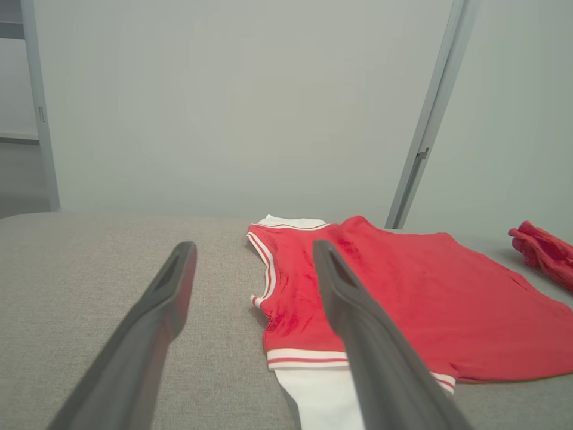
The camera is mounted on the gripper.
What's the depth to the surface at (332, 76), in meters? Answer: It's about 0.741 m away.
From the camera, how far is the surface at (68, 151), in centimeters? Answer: Roughly 68.0 cm.
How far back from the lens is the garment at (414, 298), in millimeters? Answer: 350 mm.
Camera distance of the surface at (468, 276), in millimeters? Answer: Looks like 435 mm.
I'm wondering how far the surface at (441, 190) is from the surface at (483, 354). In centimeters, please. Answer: Straight line: 72.7 cm.
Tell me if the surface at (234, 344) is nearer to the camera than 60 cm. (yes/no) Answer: Yes.
